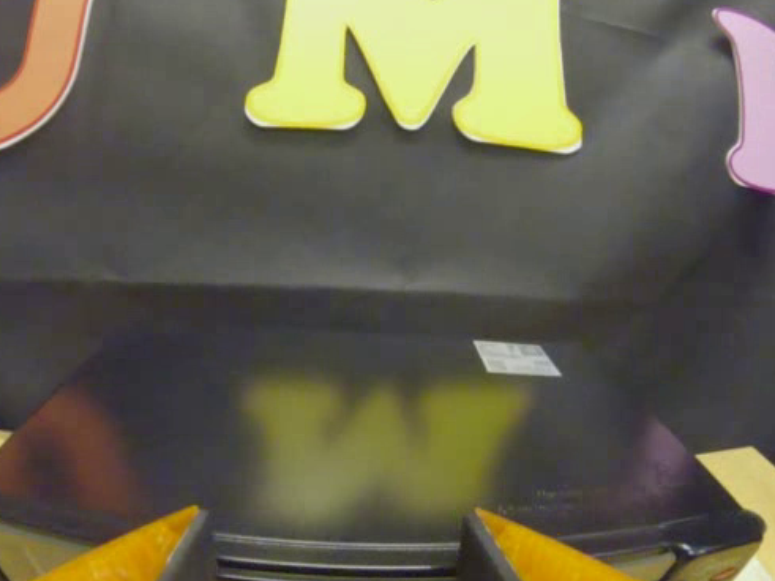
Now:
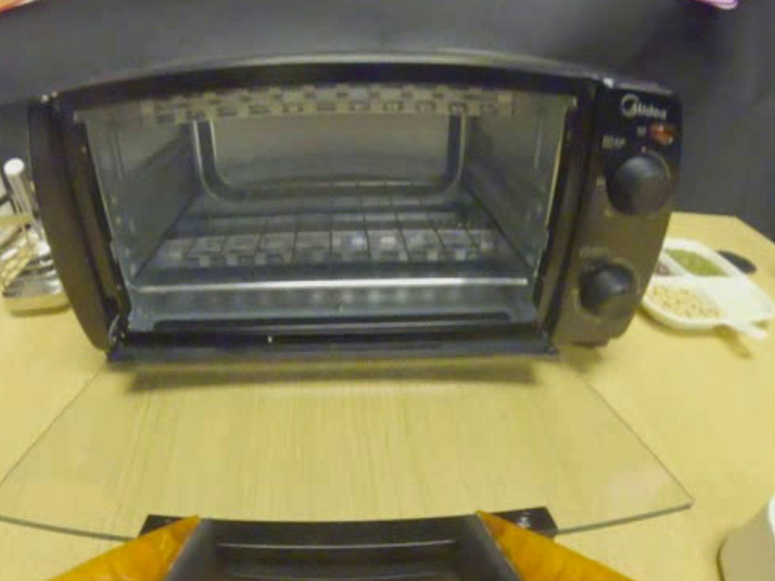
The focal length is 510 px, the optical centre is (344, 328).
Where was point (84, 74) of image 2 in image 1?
[55, 263]
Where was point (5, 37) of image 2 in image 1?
out of view
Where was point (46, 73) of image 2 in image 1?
[14, 250]
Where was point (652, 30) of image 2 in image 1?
[706, 240]
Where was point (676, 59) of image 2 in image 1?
[721, 263]
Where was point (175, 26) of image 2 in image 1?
[160, 218]
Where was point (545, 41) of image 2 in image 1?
[591, 272]
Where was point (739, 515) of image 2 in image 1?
out of view
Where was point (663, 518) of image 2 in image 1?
out of view
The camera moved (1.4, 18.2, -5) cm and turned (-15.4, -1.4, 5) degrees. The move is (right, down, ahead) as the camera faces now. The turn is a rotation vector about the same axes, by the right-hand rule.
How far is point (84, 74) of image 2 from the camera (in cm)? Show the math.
Match in image 1: (55, 263)
Lens distortion: too large to triangulate
Depth by eye ≈ 48.6 cm
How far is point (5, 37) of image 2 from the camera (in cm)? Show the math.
Match in image 1: out of view, so can't triangulate
Depth by eye ≈ 42.5 cm
